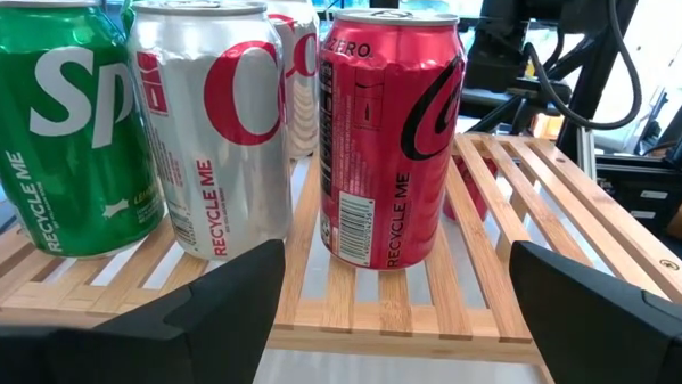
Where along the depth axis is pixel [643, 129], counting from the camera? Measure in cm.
244.8 cm.

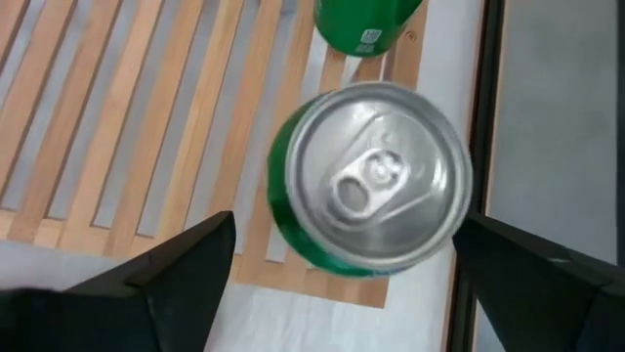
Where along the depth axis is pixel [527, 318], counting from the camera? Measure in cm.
7.3 cm.

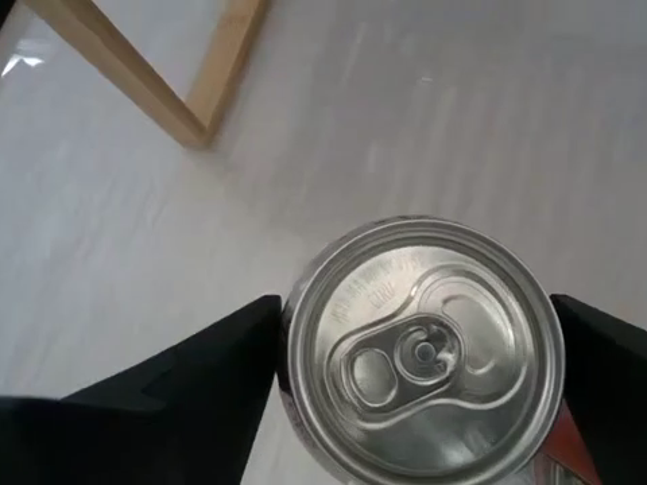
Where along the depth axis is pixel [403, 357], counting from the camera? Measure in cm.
8.5 cm.

